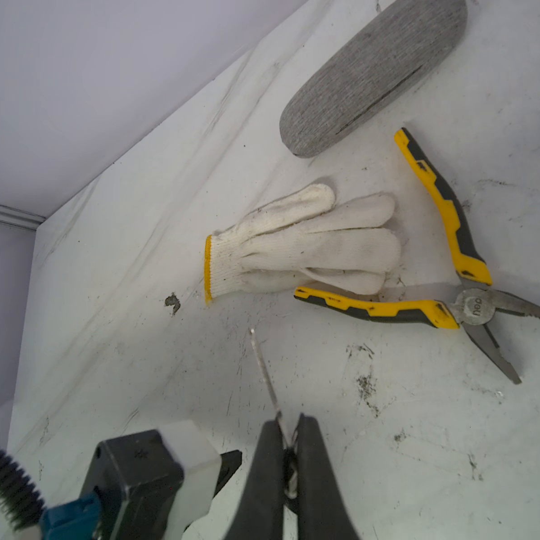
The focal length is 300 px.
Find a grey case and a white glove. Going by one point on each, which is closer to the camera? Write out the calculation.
Grey case: pixel (411, 36), depth ≈ 21.8 cm
White glove: pixel (276, 252), depth ≈ 26.9 cm
Comparison: 21.8 < 26.9
Closer: grey case
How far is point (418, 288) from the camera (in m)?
0.215
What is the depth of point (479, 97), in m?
0.216
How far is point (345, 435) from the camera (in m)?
0.227
